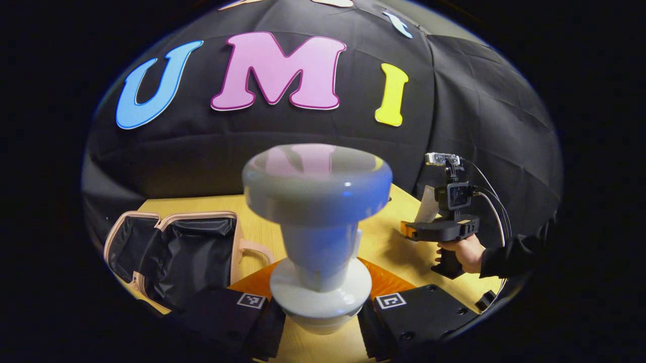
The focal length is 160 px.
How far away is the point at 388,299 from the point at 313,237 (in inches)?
2.59

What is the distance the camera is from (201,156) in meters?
0.37

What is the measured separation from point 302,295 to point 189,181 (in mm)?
561

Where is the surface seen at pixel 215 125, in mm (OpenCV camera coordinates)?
(-298, -183, 338)

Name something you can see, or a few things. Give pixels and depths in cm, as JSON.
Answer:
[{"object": "yellow wooden counter", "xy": [384, 237], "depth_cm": 40.2}]

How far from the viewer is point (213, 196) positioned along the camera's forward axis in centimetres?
48.8

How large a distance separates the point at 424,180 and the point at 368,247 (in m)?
0.67

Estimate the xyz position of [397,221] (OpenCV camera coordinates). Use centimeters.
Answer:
(22.8, 13.3, 47.8)

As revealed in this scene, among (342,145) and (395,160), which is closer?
(342,145)

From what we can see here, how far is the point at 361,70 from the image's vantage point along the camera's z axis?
0.40 m

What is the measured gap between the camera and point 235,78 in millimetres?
282

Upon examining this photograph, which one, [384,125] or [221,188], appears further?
[384,125]

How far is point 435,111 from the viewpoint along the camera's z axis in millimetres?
636

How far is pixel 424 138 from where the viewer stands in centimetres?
68.7

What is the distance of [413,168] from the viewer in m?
0.76

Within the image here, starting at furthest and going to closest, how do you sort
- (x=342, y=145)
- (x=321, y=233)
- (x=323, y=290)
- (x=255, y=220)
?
(x=342, y=145) > (x=255, y=220) > (x=323, y=290) > (x=321, y=233)

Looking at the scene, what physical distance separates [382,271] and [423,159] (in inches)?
33.52

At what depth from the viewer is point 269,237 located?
0.39m
